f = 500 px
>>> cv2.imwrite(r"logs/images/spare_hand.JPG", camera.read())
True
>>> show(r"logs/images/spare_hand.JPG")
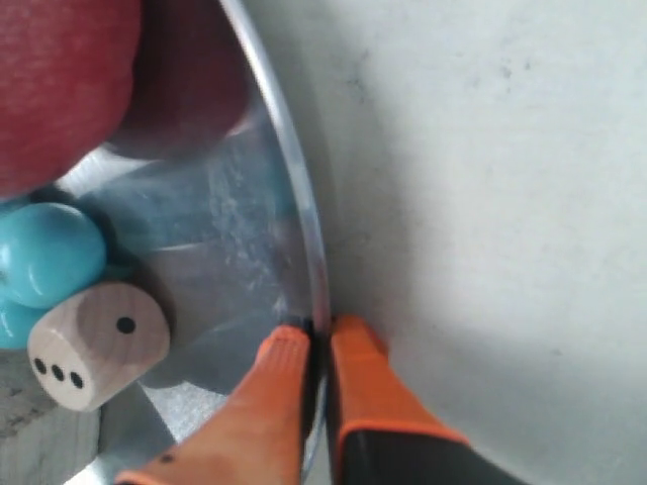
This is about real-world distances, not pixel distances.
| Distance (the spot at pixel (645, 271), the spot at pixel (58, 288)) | 13.8cm. |
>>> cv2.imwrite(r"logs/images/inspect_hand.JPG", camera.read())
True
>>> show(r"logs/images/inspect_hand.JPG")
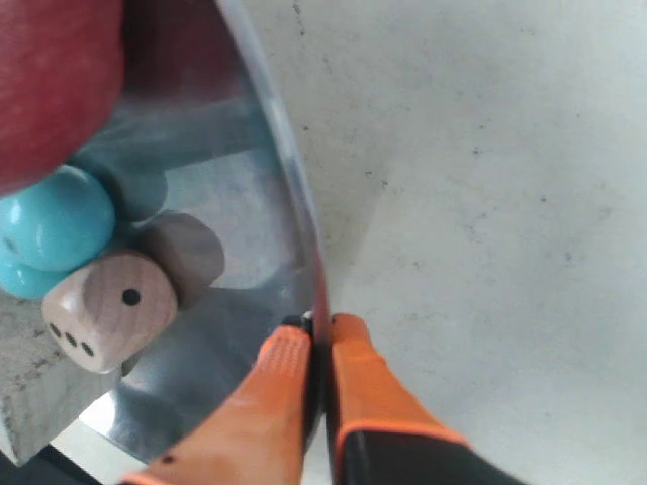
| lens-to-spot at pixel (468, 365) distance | 18.7cm. |
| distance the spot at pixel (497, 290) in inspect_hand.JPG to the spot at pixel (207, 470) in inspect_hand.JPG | 13.7cm. |
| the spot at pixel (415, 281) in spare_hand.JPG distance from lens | 12.0cm. |
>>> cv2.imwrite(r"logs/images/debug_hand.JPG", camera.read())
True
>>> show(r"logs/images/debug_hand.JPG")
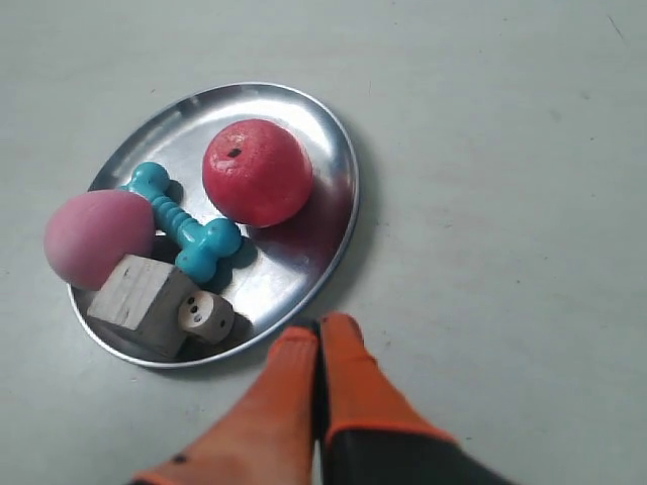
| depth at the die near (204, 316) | 34.4cm. |
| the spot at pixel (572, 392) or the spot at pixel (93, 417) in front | The spot at pixel (572, 392). |
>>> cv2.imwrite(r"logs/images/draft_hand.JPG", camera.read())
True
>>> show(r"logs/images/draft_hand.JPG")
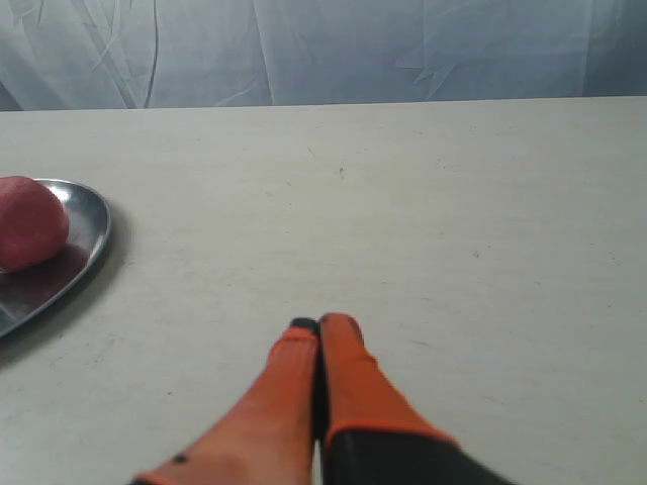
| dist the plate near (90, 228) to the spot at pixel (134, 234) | 4.5cm. |
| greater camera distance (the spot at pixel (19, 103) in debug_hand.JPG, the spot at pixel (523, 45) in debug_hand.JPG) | The spot at pixel (19, 103) in debug_hand.JPG. |
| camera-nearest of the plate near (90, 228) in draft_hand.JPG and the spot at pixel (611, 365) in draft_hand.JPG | The spot at pixel (611, 365) in draft_hand.JPG. |
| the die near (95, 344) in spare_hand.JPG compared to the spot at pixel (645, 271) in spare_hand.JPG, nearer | The spot at pixel (645, 271) in spare_hand.JPG. |
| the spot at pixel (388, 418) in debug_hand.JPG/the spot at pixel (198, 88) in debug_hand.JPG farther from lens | The spot at pixel (198, 88) in debug_hand.JPG. |
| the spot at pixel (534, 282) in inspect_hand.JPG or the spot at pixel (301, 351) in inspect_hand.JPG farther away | The spot at pixel (534, 282) in inspect_hand.JPG. |
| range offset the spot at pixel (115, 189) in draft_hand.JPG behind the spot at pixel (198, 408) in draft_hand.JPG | 23.2cm. |
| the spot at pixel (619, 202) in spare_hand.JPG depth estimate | 9.5cm. |
